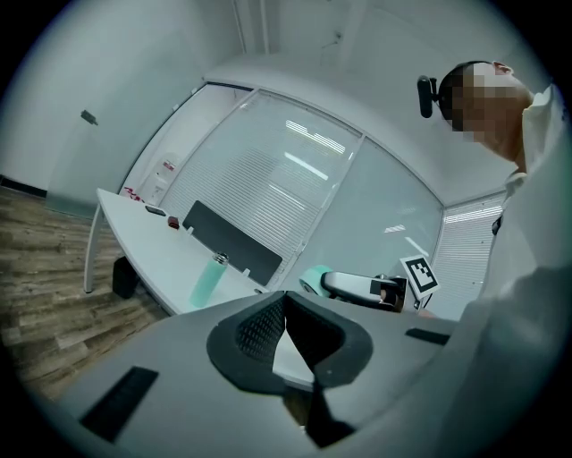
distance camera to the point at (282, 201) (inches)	39.5
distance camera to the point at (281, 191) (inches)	39.9
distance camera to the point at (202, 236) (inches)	36.5
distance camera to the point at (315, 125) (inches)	43.6
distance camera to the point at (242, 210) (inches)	38.9
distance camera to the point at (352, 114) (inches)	44.7
